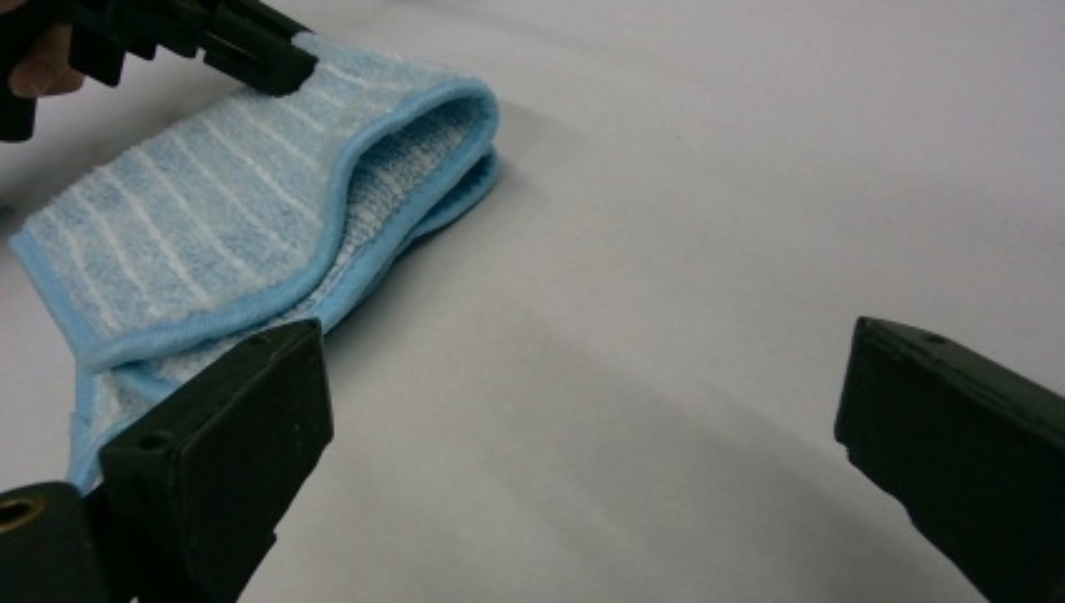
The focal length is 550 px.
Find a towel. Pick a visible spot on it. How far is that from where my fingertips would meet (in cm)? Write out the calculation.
Where the fingertips would meet: at (574, 333), depth ≈ 11.2 cm
Towel: at (234, 232), depth ≈ 18.0 cm
Forward = object depth - fingertip depth = 18.0 - 11.2 = 6.8 cm
Right of the fingertips ≈ -10.7 cm
Down from the fingertips ≈ -2.9 cm
Distance = √(forward² + right² + down²) = √(6.8² + (-10.7)² + (-2.9)²) = 13.0 cm
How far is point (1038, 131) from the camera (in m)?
0.150
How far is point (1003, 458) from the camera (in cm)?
6.2
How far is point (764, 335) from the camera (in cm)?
13.8
